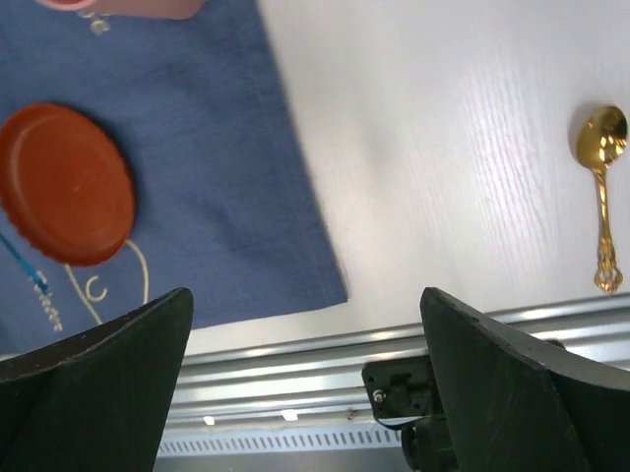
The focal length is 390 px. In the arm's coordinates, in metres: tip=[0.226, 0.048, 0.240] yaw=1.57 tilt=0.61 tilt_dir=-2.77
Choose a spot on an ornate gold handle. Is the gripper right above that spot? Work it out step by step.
Ornate gold handle: pixel (608, 277)
Where the gripper would land: (367, 189)
Offset right in the picture ≈ 0.215 m
Offset up in the picture ≈ -0.067 m
Picture right, in the arm's axes = (cos(yaw), sin(yaw)) = (cos(1.57), sin(1.57)) = (0.001, 1.000)
Picture up, in the arm's axes = (-sin(yaw), cos(yaw)) = (-1.000, 0.001)
Move = offset right × picture right + offset up × picture up = 0.215 × (0.001, 1.000) + (-0.067) × (-1.000, 0.001) = (0.067, 0.215) m
Goal = tip + move = (0.226, 0.048) + (0.067, 0.215) = (0.293, 0.263) m
Length of the move = √(0.067² + 0.215²) = 0.225 m
Lined up (within 0.02 m)? 0.225 ≥ 0.02, so no
